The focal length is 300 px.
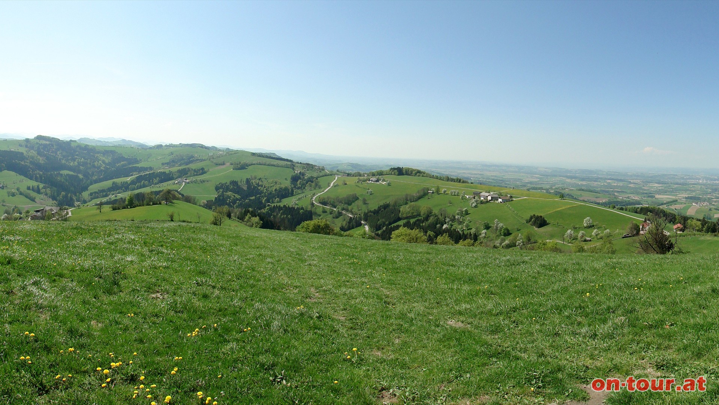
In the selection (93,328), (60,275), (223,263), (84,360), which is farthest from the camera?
(223,263)

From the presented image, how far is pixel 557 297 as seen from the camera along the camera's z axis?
13766 mm

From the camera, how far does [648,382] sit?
7449mm

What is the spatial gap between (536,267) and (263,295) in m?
17.1

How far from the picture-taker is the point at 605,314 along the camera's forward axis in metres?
11.5

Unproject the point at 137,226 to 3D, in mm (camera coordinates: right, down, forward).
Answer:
(-20398, 2190, 27750)

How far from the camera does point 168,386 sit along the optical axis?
7340 mm

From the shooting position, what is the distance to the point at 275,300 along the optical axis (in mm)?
14039

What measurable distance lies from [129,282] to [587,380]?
659 inches

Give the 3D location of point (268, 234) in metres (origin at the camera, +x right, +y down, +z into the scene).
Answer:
(-11.07, 3.95, 36.72)

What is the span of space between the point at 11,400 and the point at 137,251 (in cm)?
1282

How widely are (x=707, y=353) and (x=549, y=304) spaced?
5.19m

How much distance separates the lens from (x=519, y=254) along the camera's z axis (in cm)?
2661

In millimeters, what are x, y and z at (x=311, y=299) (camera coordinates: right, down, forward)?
(-2461, 4952, 15414)

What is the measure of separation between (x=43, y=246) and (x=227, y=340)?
45.5 feet

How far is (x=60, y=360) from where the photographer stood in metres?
7.42

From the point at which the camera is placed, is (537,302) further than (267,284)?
No

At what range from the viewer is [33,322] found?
8.71 m

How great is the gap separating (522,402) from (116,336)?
37.4 feet

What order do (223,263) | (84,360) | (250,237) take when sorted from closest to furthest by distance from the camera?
(84,360)
(223,263)
(250,237)

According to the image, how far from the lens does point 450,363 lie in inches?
373

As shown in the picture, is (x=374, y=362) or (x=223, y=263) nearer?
(x=374, y=362)

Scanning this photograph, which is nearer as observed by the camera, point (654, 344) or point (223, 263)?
point (654, 344)
